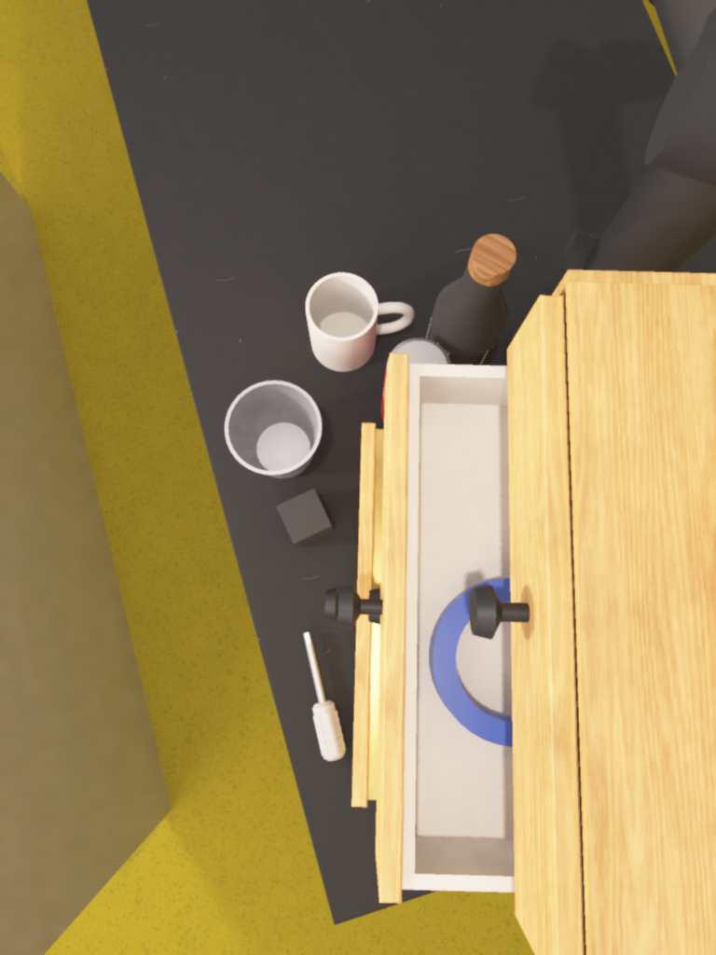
Of the screwdriver at (324,713) and the point at (229,554), the one nearer the lens is the screwdriver at (324,713).
Seen from the camera, the cube at (304,518) lies at a depth of 61.6 centimetres.
Judging by eye, the mug at (346,317) is 68.9 centimetres from the camera.
